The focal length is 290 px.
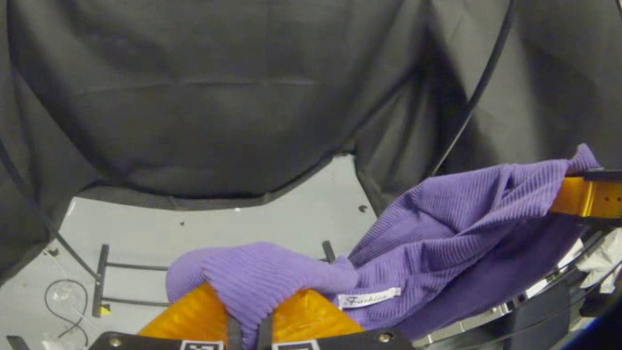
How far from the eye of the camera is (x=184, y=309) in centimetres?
9.9

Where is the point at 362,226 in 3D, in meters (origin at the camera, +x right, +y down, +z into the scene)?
(0.225, 0.252, 1.208)

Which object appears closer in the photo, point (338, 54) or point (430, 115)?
point (338, 54)

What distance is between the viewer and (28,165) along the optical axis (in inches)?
22.93

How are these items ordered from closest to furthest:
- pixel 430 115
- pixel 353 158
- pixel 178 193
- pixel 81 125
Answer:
pixel 81 125
pixel 178 193
pixel 430 115
pixel 353 158

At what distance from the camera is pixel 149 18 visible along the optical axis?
0.61m

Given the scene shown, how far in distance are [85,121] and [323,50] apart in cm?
88.3

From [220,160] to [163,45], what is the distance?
51.7cm

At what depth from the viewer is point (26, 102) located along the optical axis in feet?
1.74

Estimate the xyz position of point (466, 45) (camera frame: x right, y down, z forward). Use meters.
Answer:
(0.645, -0.512, 0.894)

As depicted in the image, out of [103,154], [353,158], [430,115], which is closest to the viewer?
[103,154]

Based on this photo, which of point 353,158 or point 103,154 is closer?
point 103,154

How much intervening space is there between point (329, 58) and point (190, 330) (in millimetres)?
1036

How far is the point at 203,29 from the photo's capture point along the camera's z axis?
70.9cm

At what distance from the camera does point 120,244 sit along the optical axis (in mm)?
803

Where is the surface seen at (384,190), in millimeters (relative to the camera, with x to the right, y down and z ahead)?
(364, 93, 1383)

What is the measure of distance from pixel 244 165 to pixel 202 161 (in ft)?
0.54

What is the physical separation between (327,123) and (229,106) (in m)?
0.43

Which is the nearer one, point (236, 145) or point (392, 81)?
point (236, 145)

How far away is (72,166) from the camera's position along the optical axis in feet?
2.54

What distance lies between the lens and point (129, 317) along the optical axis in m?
0.65

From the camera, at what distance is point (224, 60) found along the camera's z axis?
0.80 m

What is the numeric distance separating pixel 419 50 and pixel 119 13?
1.16m
